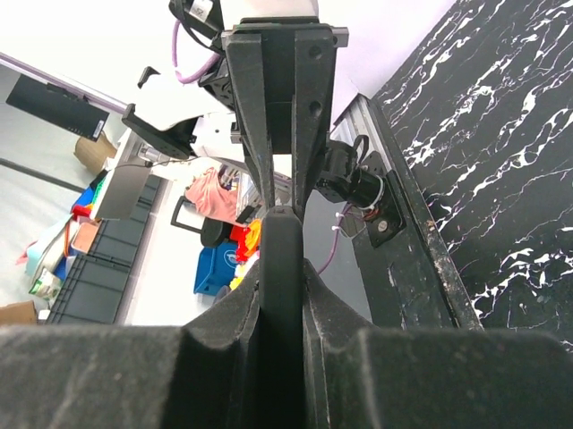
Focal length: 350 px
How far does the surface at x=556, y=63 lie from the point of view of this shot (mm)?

412 mm

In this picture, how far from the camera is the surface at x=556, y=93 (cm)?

39.8 cm

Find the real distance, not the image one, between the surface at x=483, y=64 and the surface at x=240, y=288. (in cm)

56.2 cm

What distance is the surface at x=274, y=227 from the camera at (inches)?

4.1 in

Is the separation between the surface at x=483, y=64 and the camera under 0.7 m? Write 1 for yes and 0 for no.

1

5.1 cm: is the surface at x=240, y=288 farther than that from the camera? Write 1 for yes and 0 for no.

1

